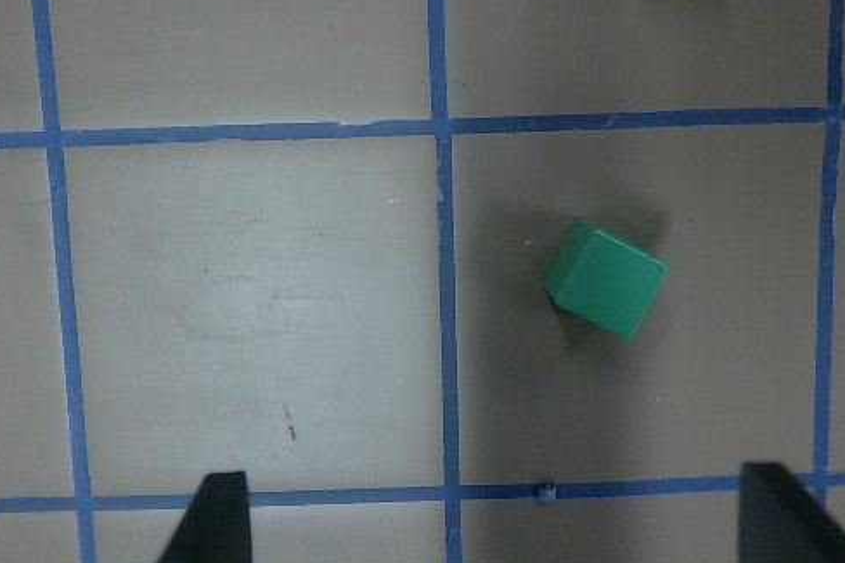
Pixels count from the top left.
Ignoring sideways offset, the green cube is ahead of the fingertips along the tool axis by 0.293 metres.
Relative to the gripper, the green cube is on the right.
